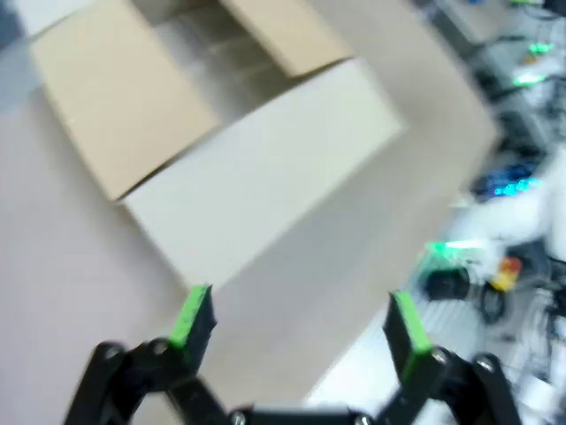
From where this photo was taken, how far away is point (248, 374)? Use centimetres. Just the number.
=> 38.8
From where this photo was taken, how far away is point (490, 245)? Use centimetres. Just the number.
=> 64.8
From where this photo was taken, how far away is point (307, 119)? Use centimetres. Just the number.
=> 36.6
